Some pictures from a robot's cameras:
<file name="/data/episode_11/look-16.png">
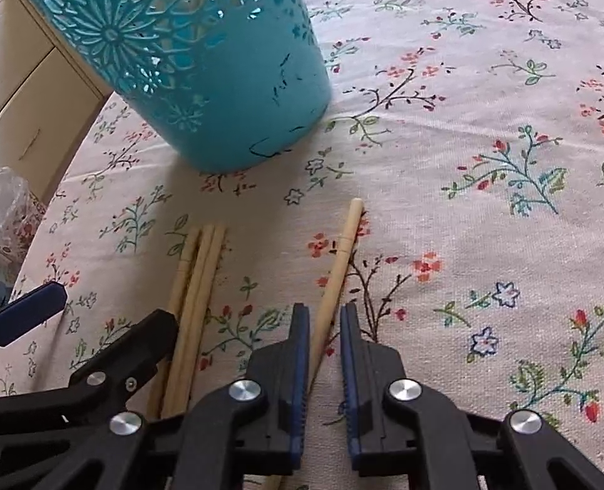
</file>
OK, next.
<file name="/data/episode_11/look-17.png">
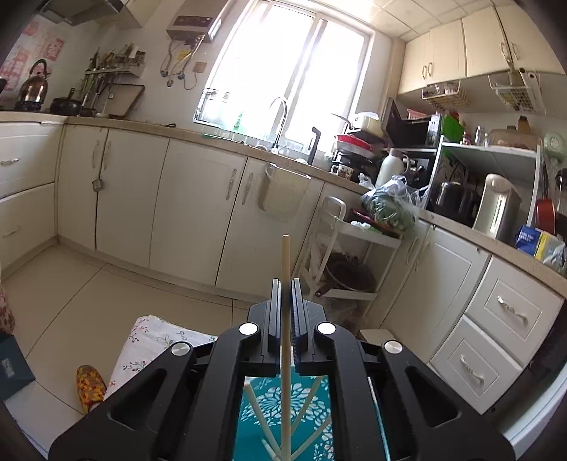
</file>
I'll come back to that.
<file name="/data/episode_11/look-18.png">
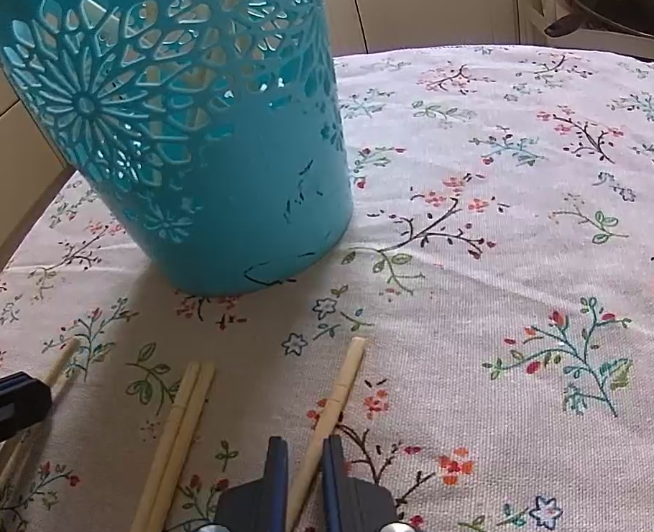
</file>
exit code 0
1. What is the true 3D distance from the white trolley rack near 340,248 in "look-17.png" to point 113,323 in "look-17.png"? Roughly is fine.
1117 mm
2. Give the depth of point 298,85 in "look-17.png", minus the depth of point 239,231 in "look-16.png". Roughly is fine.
1212 mm
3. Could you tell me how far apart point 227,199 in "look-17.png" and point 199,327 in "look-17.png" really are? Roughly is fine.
596 mm
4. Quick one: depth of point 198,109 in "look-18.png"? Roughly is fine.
122 mm
